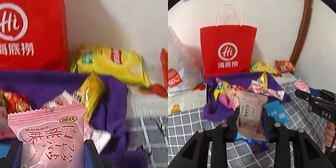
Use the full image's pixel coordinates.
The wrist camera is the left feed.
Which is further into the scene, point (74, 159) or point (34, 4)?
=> point (34, 4)
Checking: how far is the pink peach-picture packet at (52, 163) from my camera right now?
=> ~10.1 centimeters
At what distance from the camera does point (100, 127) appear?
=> ~31.5 centimeters
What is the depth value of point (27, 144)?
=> ~10.4 centimeters
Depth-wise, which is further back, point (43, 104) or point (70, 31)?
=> point (70, 31)
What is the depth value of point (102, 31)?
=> ~47.9 centimeters
